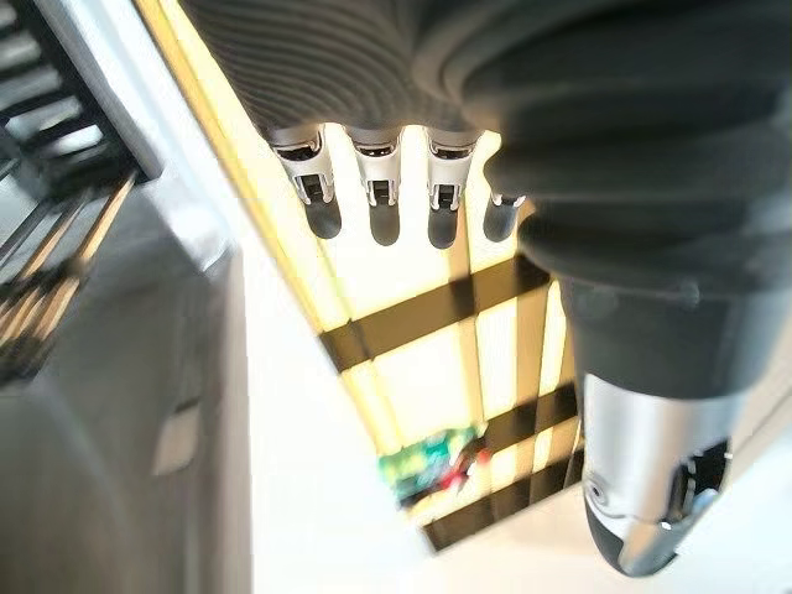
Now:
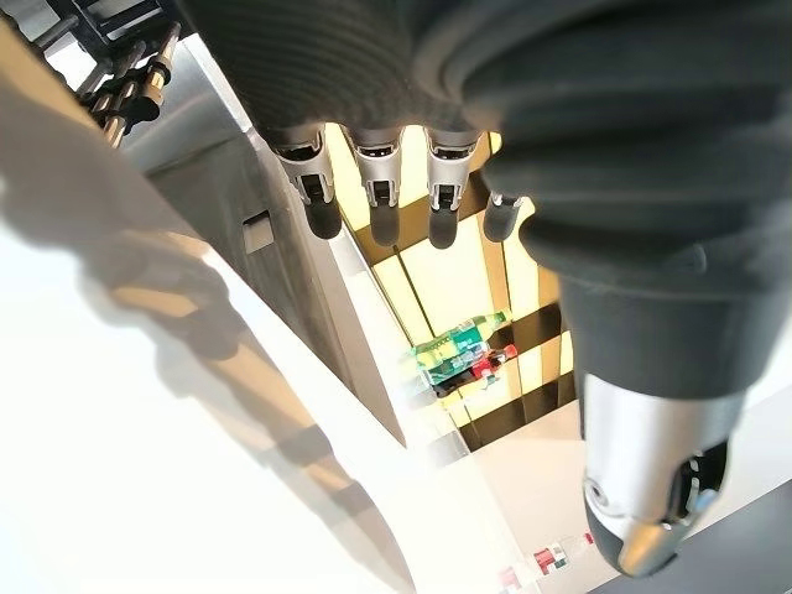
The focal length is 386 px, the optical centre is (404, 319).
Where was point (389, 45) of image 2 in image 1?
on the gripper
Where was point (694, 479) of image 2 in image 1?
on the gripper
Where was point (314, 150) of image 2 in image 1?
on the gripper
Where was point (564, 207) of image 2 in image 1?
on the gripper
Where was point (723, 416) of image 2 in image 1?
on the gripper
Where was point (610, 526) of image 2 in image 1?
on the gripper
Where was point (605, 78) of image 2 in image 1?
on the gripper
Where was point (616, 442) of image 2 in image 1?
on the gripper
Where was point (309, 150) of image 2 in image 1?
on the gripper
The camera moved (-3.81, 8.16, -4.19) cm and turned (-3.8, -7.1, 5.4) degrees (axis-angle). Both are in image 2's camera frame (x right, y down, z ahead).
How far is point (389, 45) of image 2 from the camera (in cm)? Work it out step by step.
In image 1: it moves with the camera, so can't triangulate
Depth by eye ~ 6.1 cm
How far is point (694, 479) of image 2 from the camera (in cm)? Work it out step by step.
In image 1: it moves with the camera, so can't triangulate
Depth by eye ~ 7.0 cm
